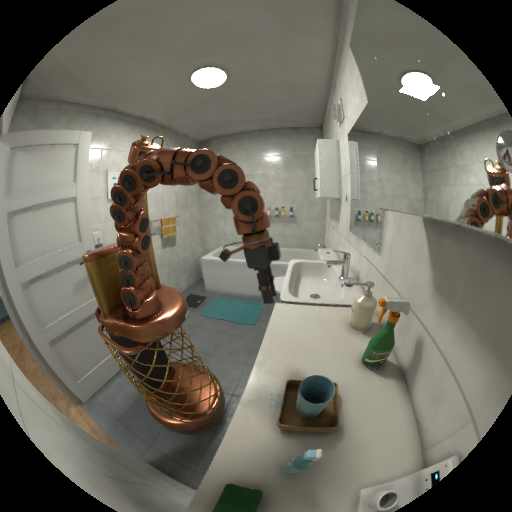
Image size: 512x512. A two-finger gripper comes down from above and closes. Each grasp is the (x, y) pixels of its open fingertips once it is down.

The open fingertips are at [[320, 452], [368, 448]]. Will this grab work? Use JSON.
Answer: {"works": false, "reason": "finger_hits_object"}

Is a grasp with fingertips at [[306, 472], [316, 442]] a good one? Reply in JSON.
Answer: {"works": true}

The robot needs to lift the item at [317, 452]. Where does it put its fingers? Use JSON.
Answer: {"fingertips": [[305, 469], [311, 445]]}

